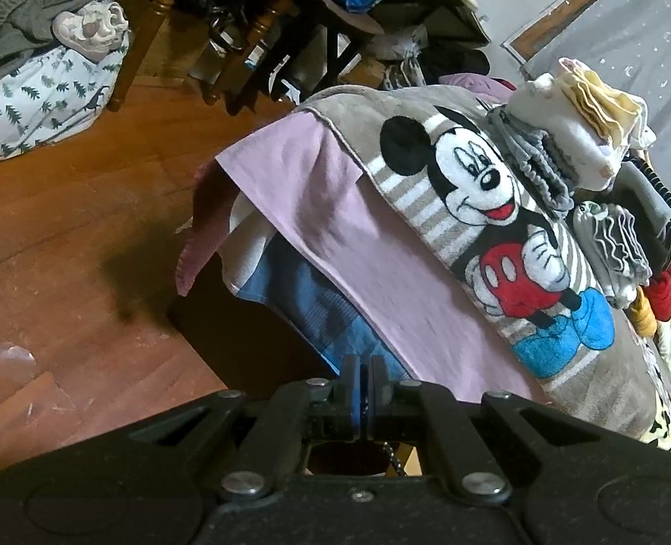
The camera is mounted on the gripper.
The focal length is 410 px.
Distance from camera: which is greater, pixel (258, 183) or pixel (638, 348)?
Pixel (638, 348) is more distant.
Could you work out the distance between pixel (321, 50) and pixel (270, 519)? (Unit: cm)
Looks like 160.5 centimetres.
please estimate depth for pixel (83, 407)
(Unit: cm)
The camera is 45.8 centimetres from pixel (83, 407).
distance from camera to pixel (617, 362)? (Unit: cm)
Looks like 42.0 centimetres.
